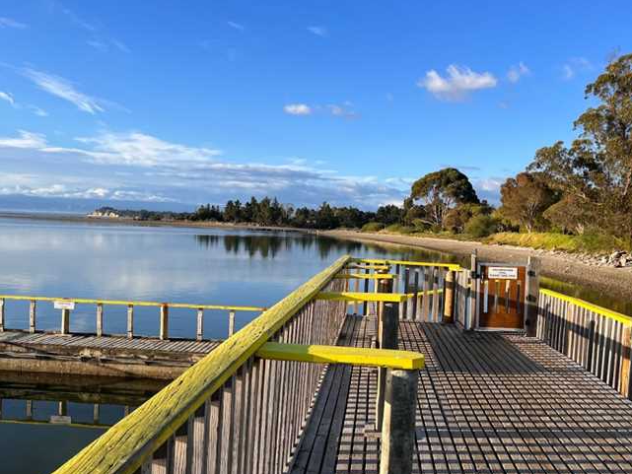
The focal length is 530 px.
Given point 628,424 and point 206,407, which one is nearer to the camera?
point 206,407

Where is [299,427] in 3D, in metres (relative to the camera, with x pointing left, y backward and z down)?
(0.14, -4.29, 1.56)

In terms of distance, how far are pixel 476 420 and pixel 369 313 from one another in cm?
663

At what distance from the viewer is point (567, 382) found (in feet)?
20.3

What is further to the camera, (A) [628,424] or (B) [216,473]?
(A) [628,424]

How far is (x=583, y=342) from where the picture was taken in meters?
7.13

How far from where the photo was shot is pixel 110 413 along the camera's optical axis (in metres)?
11.7

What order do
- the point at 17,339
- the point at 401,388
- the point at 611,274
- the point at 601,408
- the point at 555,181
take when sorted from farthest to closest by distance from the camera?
the point at 555,181 → the point at 611,274 → the point at 17,339 → the point at 601,408 → the point at 401,388

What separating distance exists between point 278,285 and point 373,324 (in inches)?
965

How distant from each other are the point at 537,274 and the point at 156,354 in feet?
27.7

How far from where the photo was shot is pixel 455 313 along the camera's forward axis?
392 inches

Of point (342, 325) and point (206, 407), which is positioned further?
point (342, 325)

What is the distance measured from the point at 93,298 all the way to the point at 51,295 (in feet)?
7.79

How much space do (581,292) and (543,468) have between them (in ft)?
90.2

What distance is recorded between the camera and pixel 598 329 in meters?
6.63

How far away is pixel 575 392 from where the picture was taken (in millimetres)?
5844

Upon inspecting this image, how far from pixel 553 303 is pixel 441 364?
264cm

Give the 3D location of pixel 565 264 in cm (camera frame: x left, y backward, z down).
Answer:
(-1824, -3891, 206)

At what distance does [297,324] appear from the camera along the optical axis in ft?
12.5

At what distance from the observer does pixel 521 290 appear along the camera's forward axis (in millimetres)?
8891

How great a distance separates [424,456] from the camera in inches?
161

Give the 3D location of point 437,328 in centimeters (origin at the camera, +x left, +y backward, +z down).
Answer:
(-214, -936, 163)

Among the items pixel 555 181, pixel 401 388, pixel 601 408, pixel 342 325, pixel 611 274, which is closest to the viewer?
pixel 401 388
